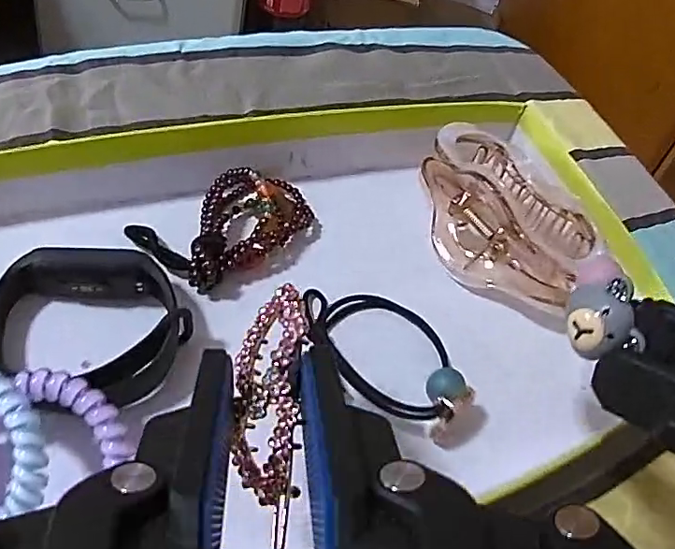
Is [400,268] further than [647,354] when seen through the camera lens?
Yes

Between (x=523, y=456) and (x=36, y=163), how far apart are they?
0.20 meters

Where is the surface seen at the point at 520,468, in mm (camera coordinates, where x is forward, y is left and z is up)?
(184, -64, -67)

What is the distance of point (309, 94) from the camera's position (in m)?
0.28

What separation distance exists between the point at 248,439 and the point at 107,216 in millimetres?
123

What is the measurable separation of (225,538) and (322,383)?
0.07 meters

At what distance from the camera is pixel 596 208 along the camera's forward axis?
231 millimetres

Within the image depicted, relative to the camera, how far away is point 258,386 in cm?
12.1

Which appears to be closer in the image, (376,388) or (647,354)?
(647,354)

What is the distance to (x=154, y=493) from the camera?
7.6cm

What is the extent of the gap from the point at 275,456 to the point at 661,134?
2.500ft

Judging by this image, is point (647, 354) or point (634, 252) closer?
point (647, 354)

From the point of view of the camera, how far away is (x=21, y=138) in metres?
0.22

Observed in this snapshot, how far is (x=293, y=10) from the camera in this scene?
97.2cm

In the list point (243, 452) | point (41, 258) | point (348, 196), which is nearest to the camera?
point (243, 452)

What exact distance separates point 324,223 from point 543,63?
234mm

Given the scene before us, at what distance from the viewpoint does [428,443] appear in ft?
0.60

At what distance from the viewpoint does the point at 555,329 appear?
0.22m

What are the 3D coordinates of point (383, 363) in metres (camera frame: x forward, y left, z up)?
(0.196, -0.016, -0.031)

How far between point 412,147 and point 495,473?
14.3cm

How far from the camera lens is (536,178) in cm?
22.3

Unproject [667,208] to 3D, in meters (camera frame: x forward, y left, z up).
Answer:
(0.294, -0.193, 0.033)

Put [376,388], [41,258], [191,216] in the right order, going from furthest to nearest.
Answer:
[191,216] > [376,388] > [41,258]
